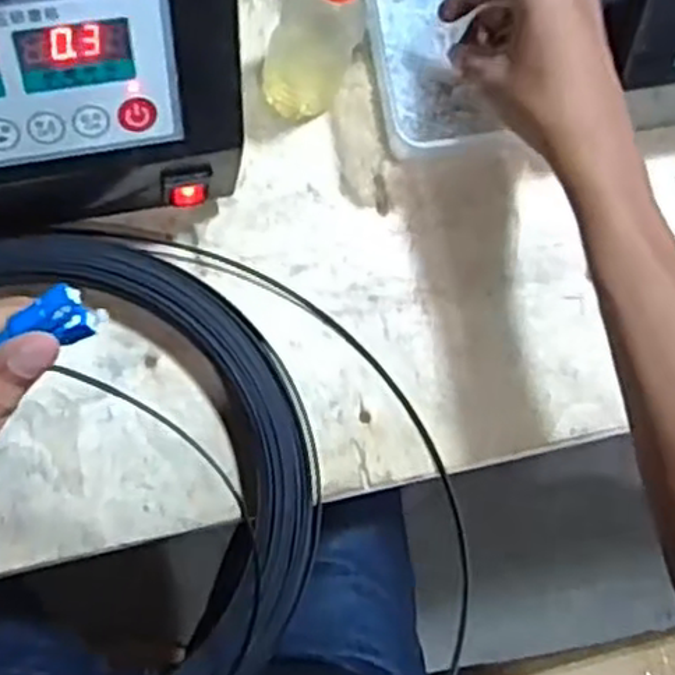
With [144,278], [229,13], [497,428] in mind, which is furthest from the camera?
[497,428]

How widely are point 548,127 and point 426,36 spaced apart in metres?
0.182

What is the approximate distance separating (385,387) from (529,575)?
34.55 inches

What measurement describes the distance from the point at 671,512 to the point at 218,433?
27.1 centimetres

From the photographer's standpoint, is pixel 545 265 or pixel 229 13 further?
pixel 545 265

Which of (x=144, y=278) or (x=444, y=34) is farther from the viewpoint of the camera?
(x=444, y=34)

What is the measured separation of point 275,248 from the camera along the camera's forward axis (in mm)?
593

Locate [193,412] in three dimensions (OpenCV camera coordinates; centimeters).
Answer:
(-9.2, 4.8, 56.6)

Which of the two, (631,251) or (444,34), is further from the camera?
(444,34)

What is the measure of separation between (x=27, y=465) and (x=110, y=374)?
2.93 inches

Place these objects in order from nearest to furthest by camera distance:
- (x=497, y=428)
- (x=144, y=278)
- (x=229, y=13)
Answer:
(x=229, y=13), (x=144, y=278), (x=497, y=428)

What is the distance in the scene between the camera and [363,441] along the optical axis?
1.906 ft

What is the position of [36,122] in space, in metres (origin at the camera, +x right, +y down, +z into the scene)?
(-0.148, -0.105, 0.445)

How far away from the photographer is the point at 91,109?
44.9cm

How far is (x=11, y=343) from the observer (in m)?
0.304

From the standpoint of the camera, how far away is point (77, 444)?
21.58 inches

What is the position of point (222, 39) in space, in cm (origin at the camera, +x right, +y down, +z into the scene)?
(-5.6, -14.3, 44.4)

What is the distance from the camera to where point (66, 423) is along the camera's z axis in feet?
1.800

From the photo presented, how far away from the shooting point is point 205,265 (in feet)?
1.902

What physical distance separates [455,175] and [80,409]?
0.293 metres

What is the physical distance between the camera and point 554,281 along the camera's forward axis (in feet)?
2.042

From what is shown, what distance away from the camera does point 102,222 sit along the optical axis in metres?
0.568

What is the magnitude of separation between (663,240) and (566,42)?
11.5 centimetres
